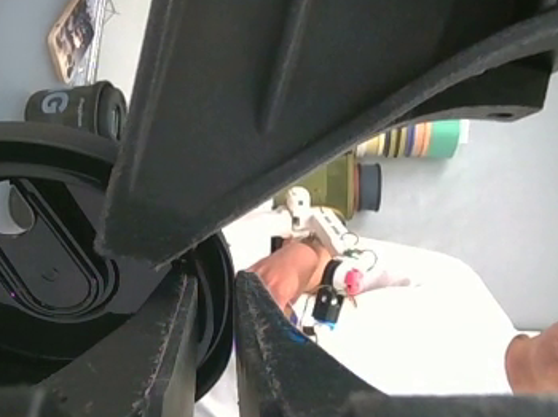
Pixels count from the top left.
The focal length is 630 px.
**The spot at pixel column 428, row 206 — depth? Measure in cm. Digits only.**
250.3

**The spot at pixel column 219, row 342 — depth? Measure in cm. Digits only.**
14.3

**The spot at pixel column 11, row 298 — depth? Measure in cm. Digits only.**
15.2

